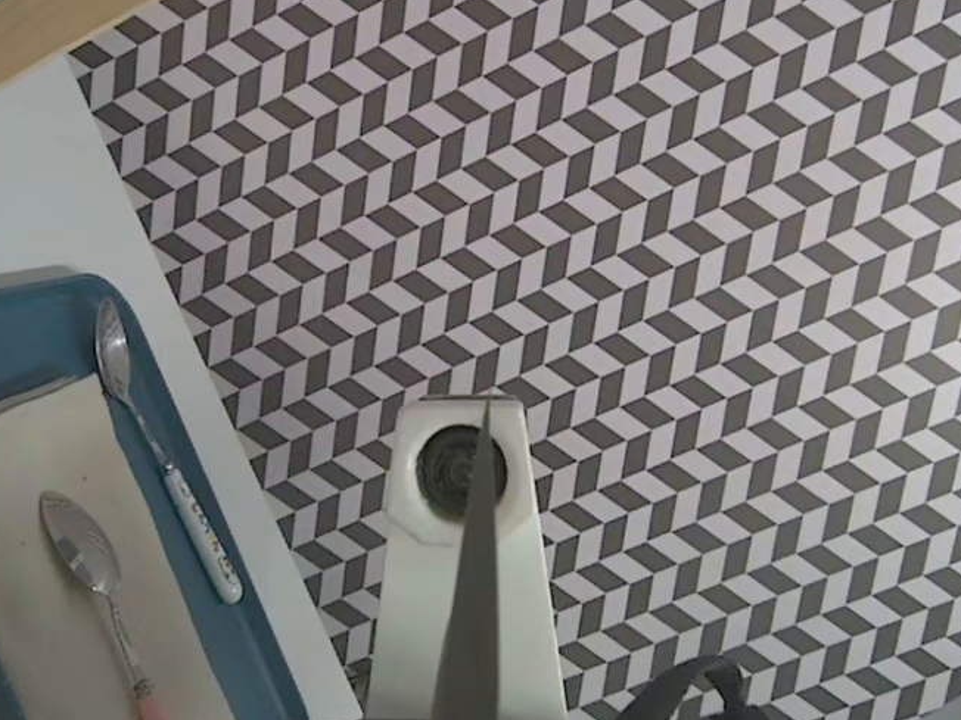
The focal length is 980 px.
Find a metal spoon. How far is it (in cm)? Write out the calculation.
Location: (108, 318)
Endpoints: (97, 316), (225, 602)
Size in the image = √((225 - 97)² + (602 - 316)²) = 313 px
Actual size ≈ 17.9 cm
Distance = focal length · actual size / size in the image = 980 · 17.9 / 313 = 56.0 cm
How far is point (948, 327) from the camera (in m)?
0.682
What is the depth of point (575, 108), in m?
0.689
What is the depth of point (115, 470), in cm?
52.3
